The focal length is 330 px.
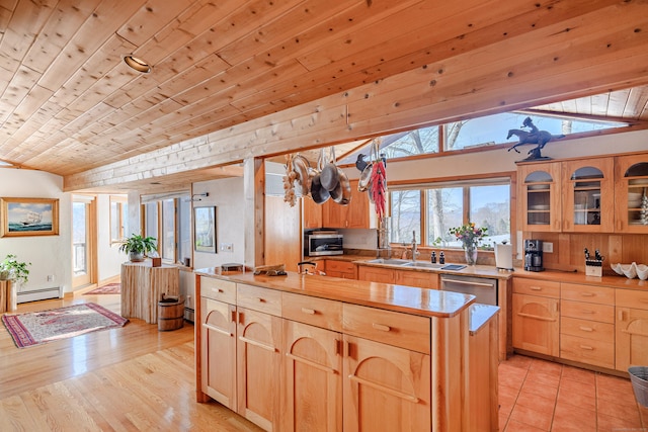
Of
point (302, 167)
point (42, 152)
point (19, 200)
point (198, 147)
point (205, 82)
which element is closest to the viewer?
point (205, 82)

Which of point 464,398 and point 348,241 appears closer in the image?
point 464,398

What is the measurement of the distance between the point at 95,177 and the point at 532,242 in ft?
21.9

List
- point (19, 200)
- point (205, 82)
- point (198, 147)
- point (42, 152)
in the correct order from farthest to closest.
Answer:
point (19, 200)
point (42, 152)
point (198, 147)
point (205, 82)

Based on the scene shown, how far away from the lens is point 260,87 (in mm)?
2299

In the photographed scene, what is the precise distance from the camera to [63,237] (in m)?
6.75

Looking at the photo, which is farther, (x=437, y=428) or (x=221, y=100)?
(x=221, y=100)

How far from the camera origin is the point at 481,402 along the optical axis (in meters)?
1.96

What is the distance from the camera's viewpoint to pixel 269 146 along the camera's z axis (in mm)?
2801

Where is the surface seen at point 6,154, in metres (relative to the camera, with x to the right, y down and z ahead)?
(-5.09, -0.99, 5.25)

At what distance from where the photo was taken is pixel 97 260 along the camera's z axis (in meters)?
7.86

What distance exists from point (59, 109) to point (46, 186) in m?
4.76

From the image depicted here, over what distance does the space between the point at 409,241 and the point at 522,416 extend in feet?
8.99

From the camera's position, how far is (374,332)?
1735mm

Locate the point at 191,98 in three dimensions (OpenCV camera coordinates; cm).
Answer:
(-103, -91, 254)

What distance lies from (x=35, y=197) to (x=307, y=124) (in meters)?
6.70

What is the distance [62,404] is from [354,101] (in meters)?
3.44

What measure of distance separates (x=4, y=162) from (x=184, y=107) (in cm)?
563

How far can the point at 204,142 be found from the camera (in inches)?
137

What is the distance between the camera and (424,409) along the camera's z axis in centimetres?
157

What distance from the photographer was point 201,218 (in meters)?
5.12

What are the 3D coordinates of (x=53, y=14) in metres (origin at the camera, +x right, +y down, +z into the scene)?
(-1.38, -1.02, 1.66)

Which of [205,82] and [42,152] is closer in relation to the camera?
[205,82]
